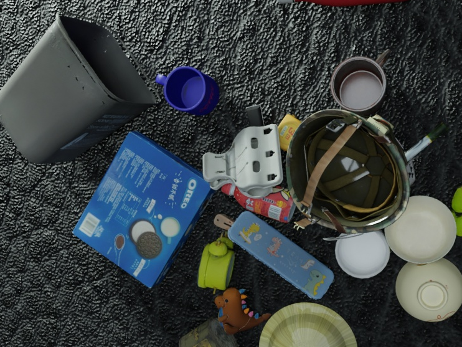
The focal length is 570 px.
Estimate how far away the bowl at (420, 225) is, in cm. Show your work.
Opposite edges: (445, 204), (401, 258)
Real size ~ 11.8 cm
Size in the image = sqrt((445 - 401)**2 + (258 - 204)**2) = 70 px
Distance from the camera = focal length * real size / size in the image = 570 * 11.8 / 70 = 96.1 cm
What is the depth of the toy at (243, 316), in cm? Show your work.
Opposite edges: (226, 288), (251, 328)
Real size ~ 8.7 cm
Size in the image = sqrt((251 - 226)**2 + (328 - 288)**2) = 47 px
Distance from the camera = focal length * real size / size in the image = 570 * 8.7 / 47 = 105.5 cm
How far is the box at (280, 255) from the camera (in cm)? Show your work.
Opposite edges: (234, 221), (328, 289)
Real size ~ 20.9 cm
Size in the image = sqrt((328 - 234)**2 + (289 - 221)**2) = 116 px
Distance from the camera = focal length * real size / size in the image = 570 * 20.9 / 116 = 102.7 cm
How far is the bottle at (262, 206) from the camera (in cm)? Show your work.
Opposite edges: (221, 186), (294, 211)
Real size ~ 14.0 cm
Size in the image = sqrt((294 - 221)**2 + (211 - 186)**2) = 77 px
Distance from the camera = focal length * real size / size in the image = 570 * 14.0 / 77 = 103.6 cm
